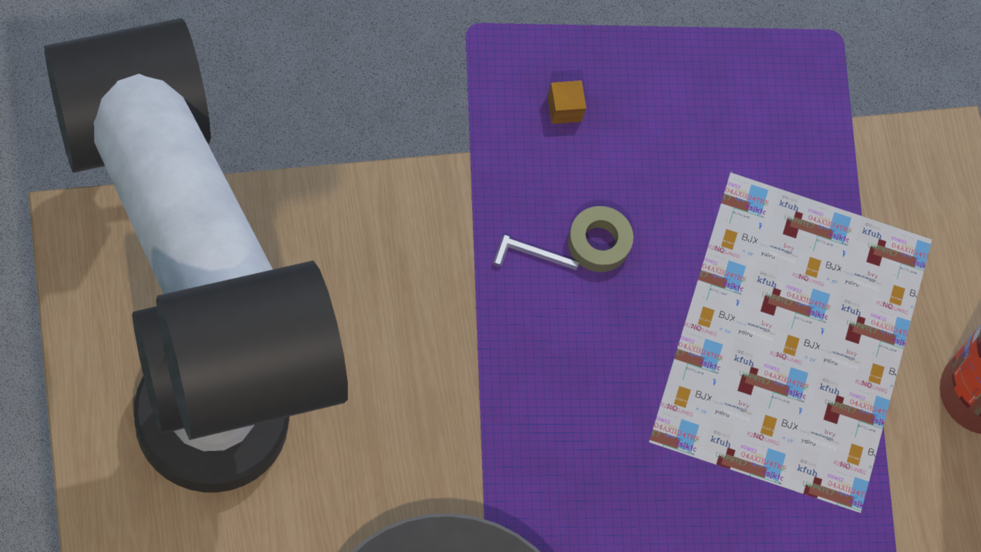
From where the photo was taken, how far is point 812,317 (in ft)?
7.759

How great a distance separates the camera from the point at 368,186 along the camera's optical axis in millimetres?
2365

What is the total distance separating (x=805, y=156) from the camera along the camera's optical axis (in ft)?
7.972

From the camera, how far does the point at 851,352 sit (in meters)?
2.356

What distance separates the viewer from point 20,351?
9.607ft

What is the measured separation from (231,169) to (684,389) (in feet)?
3.014

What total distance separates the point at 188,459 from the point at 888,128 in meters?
0.784

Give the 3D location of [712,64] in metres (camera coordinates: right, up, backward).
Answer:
(0.224, 0.213, -2.457)

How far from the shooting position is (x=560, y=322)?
2.334 m

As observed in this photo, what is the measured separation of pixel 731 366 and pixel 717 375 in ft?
0.056

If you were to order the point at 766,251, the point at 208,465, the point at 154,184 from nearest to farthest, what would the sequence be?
the point at 154,184 < the point at 208,465 < the point at 766,251

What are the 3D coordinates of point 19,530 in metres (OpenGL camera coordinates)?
(-0.550, -0.297, -2.847)

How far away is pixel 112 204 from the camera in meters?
2.329

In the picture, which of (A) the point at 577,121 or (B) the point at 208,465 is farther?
(A) the point at 577,121

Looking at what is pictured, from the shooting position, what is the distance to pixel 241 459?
7.257 feet

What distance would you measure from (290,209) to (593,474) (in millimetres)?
388

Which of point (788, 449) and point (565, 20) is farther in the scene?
point (565, 20)

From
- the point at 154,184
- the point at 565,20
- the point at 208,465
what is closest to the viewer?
the point at 154,184

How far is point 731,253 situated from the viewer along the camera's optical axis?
238.1cm

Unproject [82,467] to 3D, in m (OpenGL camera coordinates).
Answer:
(-0.373, -0.175, -2.229)

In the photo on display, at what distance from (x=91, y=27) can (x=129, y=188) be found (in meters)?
1.233

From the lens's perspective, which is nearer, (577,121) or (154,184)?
(154,184)

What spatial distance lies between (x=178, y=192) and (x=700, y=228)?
2.238 feet
